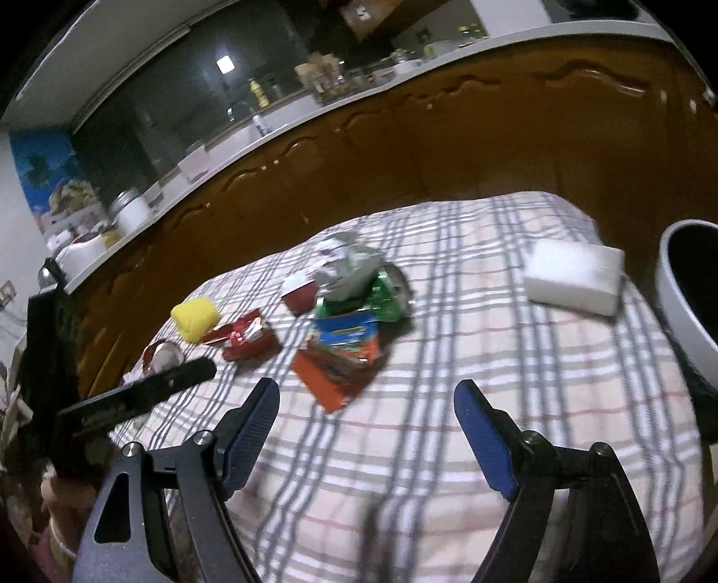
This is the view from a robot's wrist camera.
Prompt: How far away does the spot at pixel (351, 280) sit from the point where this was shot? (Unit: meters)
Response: Roughly 0.219 meters.

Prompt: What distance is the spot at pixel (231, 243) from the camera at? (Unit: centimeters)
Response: Roughly 133.7 centimeters.

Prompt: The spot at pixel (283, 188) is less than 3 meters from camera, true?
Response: Yes.

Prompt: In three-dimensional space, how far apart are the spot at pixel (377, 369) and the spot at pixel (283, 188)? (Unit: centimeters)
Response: Roughly 130.9 centimeters.

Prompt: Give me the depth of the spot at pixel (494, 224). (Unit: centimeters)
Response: Roughly 28.2 centimeters.

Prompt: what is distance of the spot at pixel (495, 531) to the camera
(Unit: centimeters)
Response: Roughly 9.4 centimeters.

